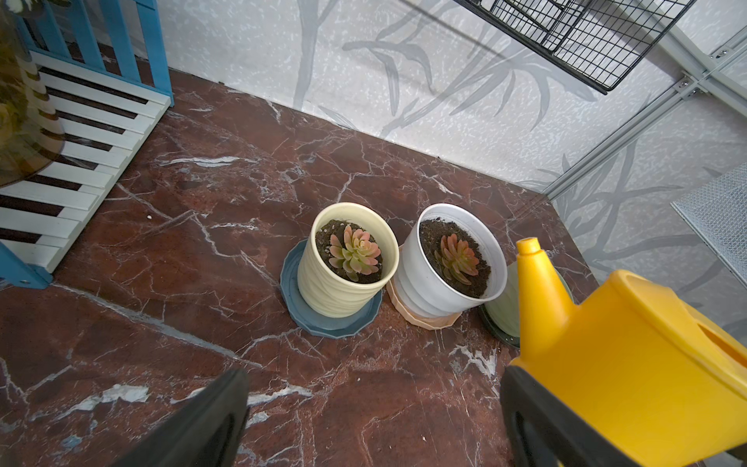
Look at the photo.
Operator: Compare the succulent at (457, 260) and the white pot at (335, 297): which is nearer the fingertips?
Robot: closer: the white pot
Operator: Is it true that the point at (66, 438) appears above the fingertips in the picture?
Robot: No.
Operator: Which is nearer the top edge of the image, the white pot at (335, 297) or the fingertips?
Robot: The white pot at (335, 297) is closer to the top edge than the fingertips.
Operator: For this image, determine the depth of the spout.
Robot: About 201 millimetres.
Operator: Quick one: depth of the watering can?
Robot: Its depth is about 152 millimetres.
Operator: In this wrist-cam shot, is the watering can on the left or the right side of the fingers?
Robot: Right, no doubt.
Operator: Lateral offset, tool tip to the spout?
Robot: Something like 134 millimetres right.
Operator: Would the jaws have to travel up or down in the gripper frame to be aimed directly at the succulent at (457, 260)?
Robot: For pointing at the succulent at (457, 260), the required vertical shift in the end effector's frame is down.
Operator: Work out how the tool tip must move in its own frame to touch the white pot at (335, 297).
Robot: The gripper should go 38 millimetres left, 95 millimetres down and 156 millimetres forward.
